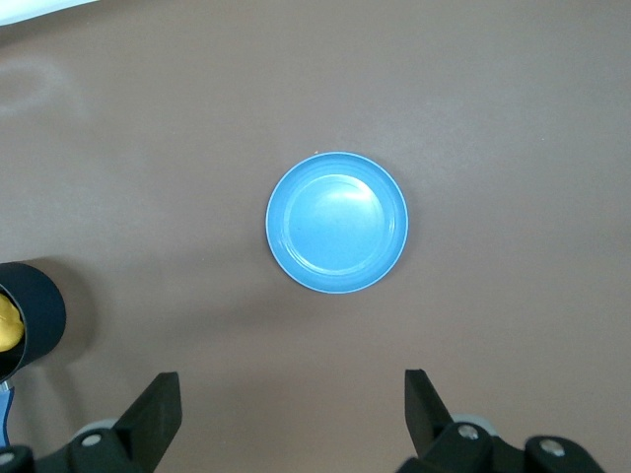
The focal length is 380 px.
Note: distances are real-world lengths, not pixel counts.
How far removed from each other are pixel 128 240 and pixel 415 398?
1.803 feet

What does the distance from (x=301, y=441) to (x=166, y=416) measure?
1.710 feet

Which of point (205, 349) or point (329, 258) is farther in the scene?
point (205, 349)

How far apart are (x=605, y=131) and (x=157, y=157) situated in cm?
62.9

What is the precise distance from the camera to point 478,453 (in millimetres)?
95

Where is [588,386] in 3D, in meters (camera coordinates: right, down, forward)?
(0.394, 0.217, 0.551)

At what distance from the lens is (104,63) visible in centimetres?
54.9

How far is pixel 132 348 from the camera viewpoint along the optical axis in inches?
23.35

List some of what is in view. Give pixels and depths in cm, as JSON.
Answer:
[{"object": "potato", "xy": [6, 326], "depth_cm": 55.9}]

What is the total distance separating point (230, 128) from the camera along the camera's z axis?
54.7cm

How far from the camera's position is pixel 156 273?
577mm

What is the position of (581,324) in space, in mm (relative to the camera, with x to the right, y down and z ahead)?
(378, 125, 543)

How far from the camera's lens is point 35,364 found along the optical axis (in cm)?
60.7

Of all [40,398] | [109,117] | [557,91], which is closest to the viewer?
[557,91]

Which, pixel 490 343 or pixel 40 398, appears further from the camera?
pixel 40 398

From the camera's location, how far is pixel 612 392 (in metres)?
0.550

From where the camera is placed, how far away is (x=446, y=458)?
0.092 m

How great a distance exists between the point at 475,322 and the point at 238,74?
0.493 metres
